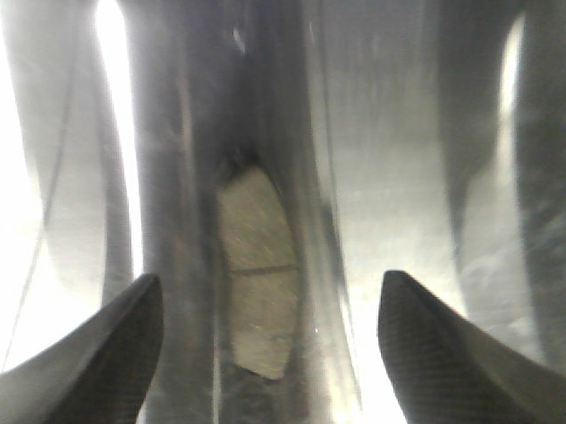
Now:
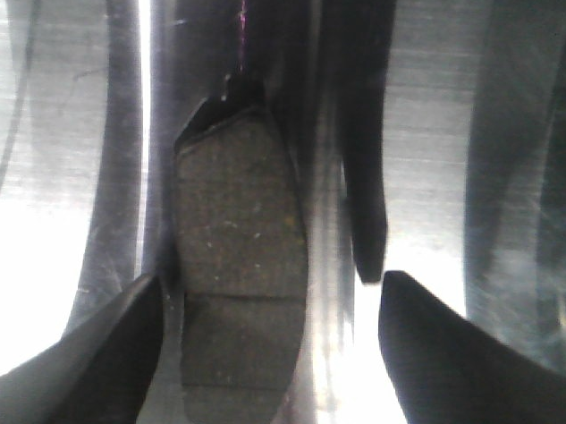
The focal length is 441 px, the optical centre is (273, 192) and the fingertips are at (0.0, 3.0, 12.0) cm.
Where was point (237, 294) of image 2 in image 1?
[256, 268]
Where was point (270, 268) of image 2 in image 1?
[274, 249]
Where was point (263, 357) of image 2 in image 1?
[277, 309]
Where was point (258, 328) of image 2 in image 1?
[272, 289]
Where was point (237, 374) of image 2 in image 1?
[262, 324]
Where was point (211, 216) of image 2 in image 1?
[238, 223]
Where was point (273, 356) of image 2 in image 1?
[283, 307]
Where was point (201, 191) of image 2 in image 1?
[232, 210]
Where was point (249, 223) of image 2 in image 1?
[259, 224]
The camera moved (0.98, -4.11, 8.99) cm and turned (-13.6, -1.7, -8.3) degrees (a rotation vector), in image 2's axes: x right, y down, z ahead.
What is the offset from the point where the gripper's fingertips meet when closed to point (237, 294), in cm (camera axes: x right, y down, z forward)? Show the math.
Same point in image 1: (256, 268)
Lens distortion: small
With the camera's turn undone = (256, 268) rotated by (13.6, 1.7, 8.3) degrees = (266, 161)
Shift in y = 161 - 294 = -133 px
Pixels from centre = 161 - 192 = -31 px
Depth = (focal length · move down - pixels from centre · move ahead) / shift = (441 · (-4.11) - (-31) · 8.99) / (-133) = (-1812.51 - (-278.69)) / (-133) = -1533.82 / (-133) = 11.5 cm
Right of the camera = (x - centre x) · depth / focal length = (237 - 273) · 11.5 / 441 = -0.9 cm
Down from the camera = (y - centre y) · depth / focal length = (294 - 192) · 11.5 / 441 = 2.7 cm
Offset = (right, down, depth) - fingertips = (-0.9, 2.7, 11.5) - (0.0, 3.0, 12.0) = (-0.9, -0.3, -0.5) cm
Between the fingers? yes
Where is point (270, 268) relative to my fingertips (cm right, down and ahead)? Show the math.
Same point in image 1: (274, 249)
Lens distortion: small
With the camera's turn undone = (274, 249) rotated by (13.6, 1.7, 8.3) degrees = (286, 145)
Shift in y = 145 - 268 = -123 px
Pixels from centre = 145 - 192 = -47 px
Depth = (focal length · move down - pixels from centre · move ahead) / shift = (441 · (-4.11) - (-47) · 8.99) / (-123) = (-1812.51 - (-422.53)) / (-123) = -1389.98 / (-123) = 11.3 cm
Right of the camera = (x - centre x) · depth / focal length = (270 - 273) · 11.3 / 441 = -0.1 cm
Down from the camera = (y - centre y) · depth / focal length = (268 - 192) · 11.3 / 441 = 1.9 cm
Offset = (right, down, depth) - fingertips = (-0.1, 1.9, 11.3) - (0.0, 3.0, 12.0) = (-0.1, -1.1, -0.7) cm
Between the fingers? maybe
